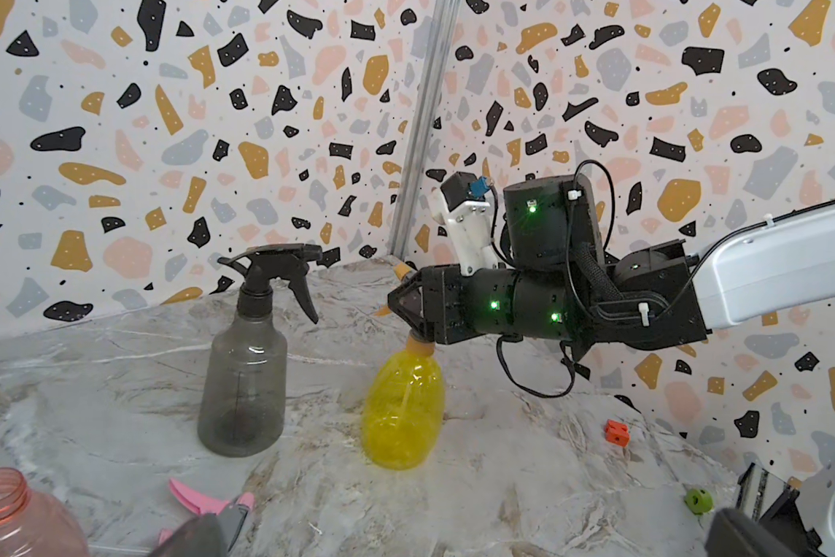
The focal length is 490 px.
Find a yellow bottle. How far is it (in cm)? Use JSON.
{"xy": [400, 425], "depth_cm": 50.7}
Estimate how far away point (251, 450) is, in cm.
47.9
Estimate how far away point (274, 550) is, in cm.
41.5
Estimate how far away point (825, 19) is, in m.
0.580
